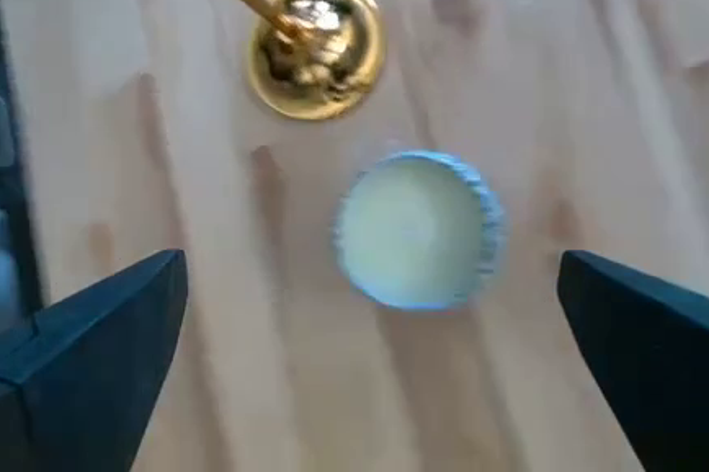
[INFO] gap fingertips the round blue-patterned candle (centimeters): 9.5
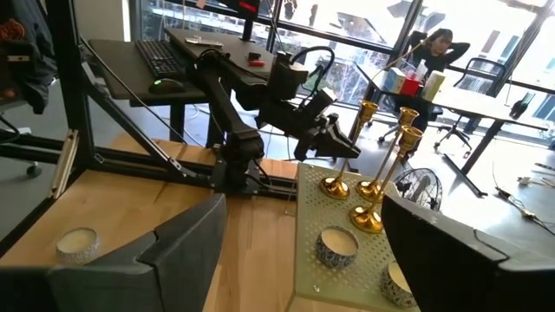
[INFO] gap fingertips the marbled bowl at pixel x=336, y=241 (centimeters): 33.7
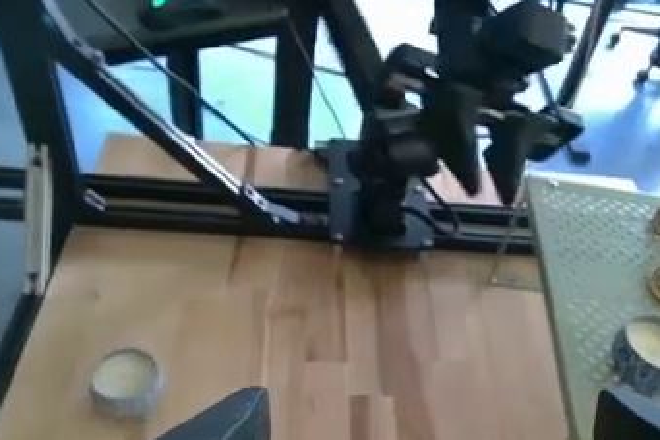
[INFO] gap fingertips the blue-patterned cup at pixel x=655, y=351 (centimeters): 42.5
